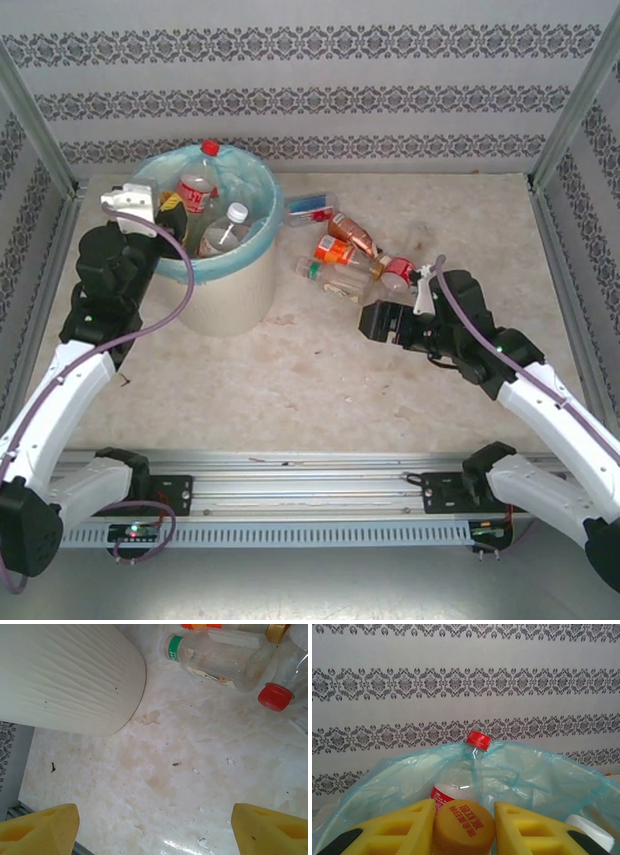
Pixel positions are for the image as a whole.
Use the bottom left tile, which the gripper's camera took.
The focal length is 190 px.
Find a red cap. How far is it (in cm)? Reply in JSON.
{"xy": [275, 697], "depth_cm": 19.6}
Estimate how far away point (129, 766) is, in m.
0.357
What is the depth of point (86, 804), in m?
0.412
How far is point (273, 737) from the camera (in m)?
0.227
